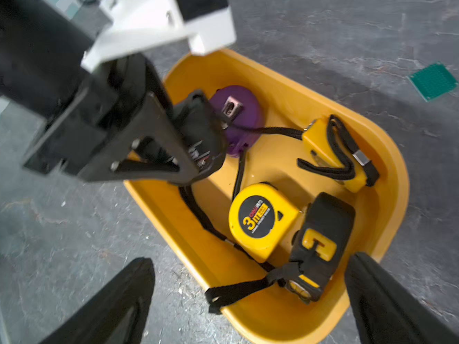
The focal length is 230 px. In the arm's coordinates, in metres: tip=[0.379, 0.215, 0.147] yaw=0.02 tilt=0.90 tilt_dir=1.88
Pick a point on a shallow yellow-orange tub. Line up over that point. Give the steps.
Shallow yellow-orange tub: at (283, 325)
Going straight down, the gripper lands at: (288, 261)
Gap right in the image ≈ -0.007 m
Gap up in the image ≈ -0.039 m
Image right, in the arm's axes = (cos(yaw), sin(yaw)) = (cos(0.02), sin(0.02)) = (1.000, 0.020)
Image up, in the arm's axes = (-sin(yaw), cos(yaw)) = (-0.020, 1.000)
Move = gap right · image right + gap up · image up = -0.007 · (1.000, 0.020) + (-0.039) · (-0.020, 1.000) = (-0.006, -0.039) m
Target = tip + move = (0.379, 0.215) + (-0.006, -0.039) = (0.373, 0.176) m
Distance to move = √((-0.006)² + (-0.039)²) = 0.039 m
Lined up before the move (within 0.02 m)? 0.039 ≥ 0.02, so no
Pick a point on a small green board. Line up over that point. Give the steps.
Small green board: at (434, 81)
Going straight down, the gripper lands at: (288, 261)
Gap right in the image ≈ 0.139 m
Gap up in the image ≈ 0.144 m
Image right, in the arm's axes = (cos(yaw), sin(yaw)) = (cos(0.02), sin(0.02)) = (1.000, 0.020)
Image up, in the arm's axes = (-sin(yaw), cos(yaw)) = (-0.020, 1.000)
Move = gap right · image right + gap up · image up = 0.139 · (1.000, 0.020) + 0.144 · (-0.020, 1.000) = (0.136, 0.147) m
Target = tip + move = (0.379, 0.215) + (0.136, 0.147) = (0.515, 0.362) m
Distance to move = √(0.136² + 0.147²) = 0.200 m
Lined up before the move (within 0.02 m)? 0.200 ≥ 0.02, so no
